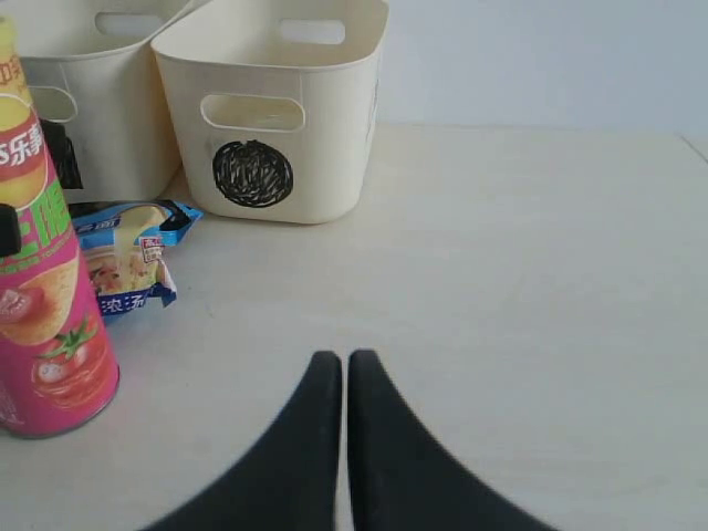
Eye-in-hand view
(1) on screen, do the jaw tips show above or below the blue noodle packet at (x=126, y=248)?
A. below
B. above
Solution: A. below
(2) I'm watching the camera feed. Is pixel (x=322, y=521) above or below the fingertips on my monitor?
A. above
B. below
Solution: B. below
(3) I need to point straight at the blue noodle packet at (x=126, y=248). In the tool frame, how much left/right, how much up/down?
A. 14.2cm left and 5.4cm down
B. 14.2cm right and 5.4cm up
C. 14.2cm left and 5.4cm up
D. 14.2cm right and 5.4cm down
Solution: A. 14.2cm left and 5.4cm down
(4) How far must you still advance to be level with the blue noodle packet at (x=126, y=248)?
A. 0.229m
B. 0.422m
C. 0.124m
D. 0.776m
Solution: A. 0.229m
